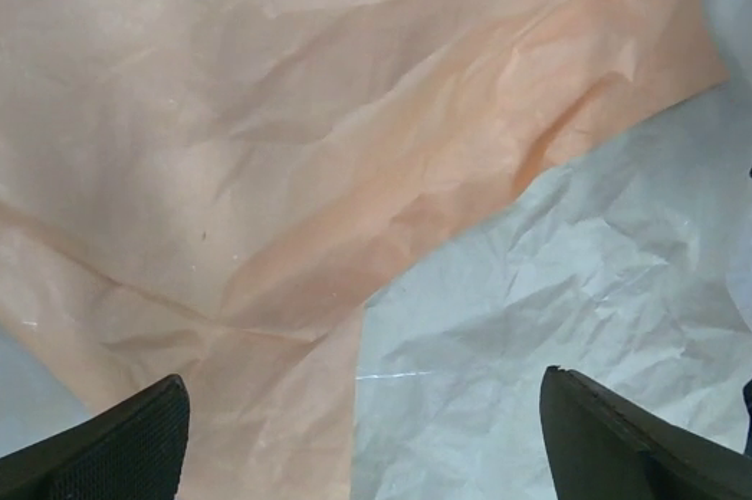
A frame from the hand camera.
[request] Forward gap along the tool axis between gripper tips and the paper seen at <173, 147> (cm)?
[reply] 8.9
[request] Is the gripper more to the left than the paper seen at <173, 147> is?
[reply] No
